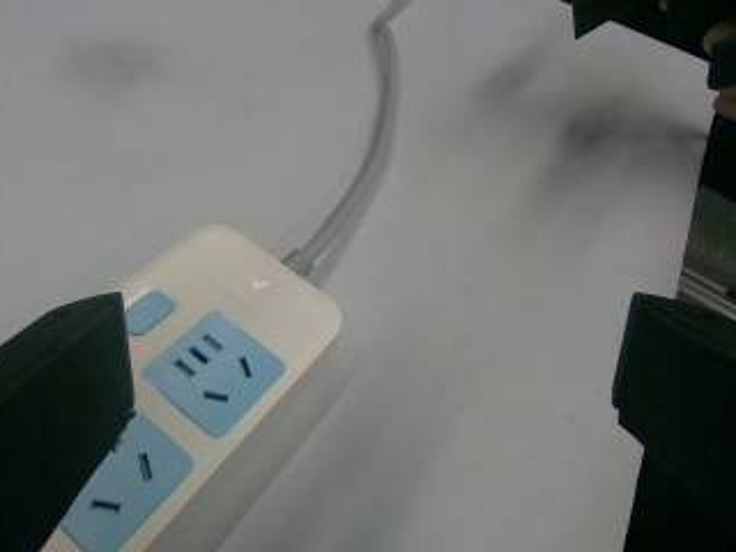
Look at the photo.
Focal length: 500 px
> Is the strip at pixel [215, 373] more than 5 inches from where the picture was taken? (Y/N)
Y
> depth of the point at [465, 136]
12.8 inches
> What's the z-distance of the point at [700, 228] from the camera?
55.4 inches
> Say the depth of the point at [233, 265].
7.5 inches
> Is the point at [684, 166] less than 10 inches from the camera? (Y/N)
N
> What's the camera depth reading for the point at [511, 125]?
13.6 inches
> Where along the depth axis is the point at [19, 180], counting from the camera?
8.7 inches
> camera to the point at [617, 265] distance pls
11.3 inches
